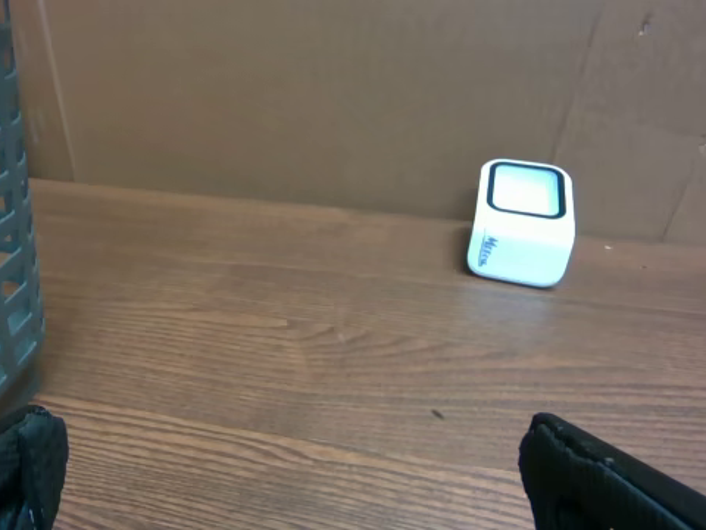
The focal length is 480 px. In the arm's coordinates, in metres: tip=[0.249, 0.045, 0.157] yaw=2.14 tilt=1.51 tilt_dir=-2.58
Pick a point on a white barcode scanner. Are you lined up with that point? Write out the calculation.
White barcode scanner: pixel (524, 221)
Spot straight below the gripper: below the picture
Error right in the picture ≈ 0.224 m
Error up in the picture ≈ 0.340 m
Picture right, in the arm's axes = (cos(yaw), sin(yaw)) = (cos(2.14), sin(2.14)) = (-0.539, 0.842)
Picture up, in the arm's axes = (-sin(yaw), cos(yaw)) = (-0.842, -0.539)
Move = error right · picture right + error up · picture up = 0.224 · (-0.539, 0.842) + 0.340 · (-0.842, -0.539) = (-0.407, 0.005) m
Target = tip + move = (0.249, 0.045) + (-0.407, 0.005) = (-0.158, 0.050) m
Distance to move = √((-0.407)² + 0.005²) = 0.407 m
Lined up (within 0.02 m)? 0.407 ≥ 0.02, so no
